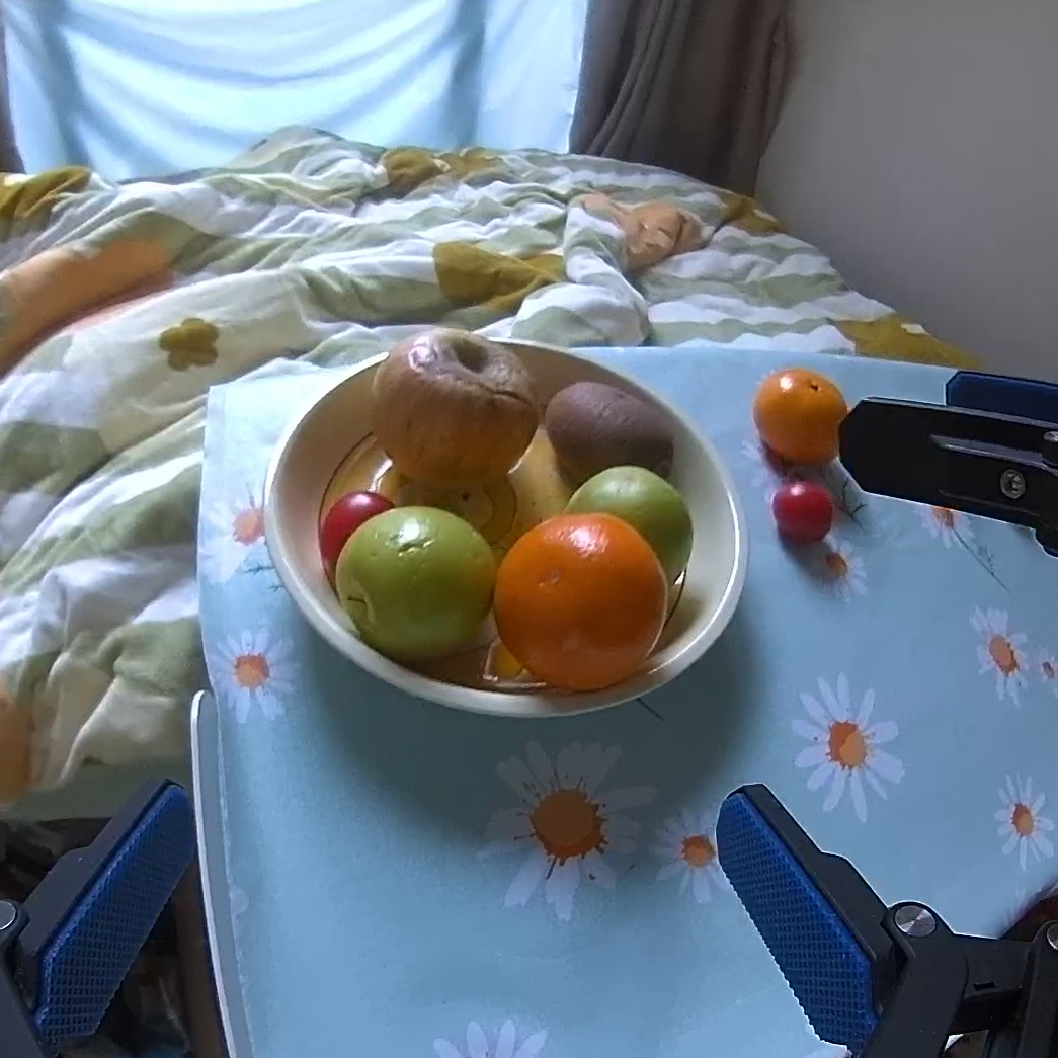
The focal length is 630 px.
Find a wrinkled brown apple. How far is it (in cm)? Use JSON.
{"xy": [454, 400], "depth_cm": 22.7}
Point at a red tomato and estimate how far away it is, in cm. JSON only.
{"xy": [803, 509], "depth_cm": 27.3}
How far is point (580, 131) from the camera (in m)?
1.16
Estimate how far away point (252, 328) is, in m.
0.61
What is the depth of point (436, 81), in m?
1.06
